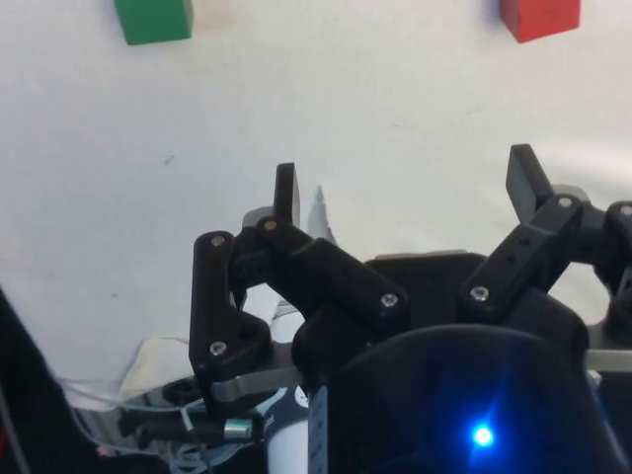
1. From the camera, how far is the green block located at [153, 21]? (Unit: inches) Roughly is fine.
17 in
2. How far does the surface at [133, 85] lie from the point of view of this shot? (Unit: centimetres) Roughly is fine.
53 cm
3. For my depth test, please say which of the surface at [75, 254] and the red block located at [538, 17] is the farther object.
The surface at [75, 254]
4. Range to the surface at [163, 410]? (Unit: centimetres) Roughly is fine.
91 cm
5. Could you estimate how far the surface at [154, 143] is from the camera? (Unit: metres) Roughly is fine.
0.57 m
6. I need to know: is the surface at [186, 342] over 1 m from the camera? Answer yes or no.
No
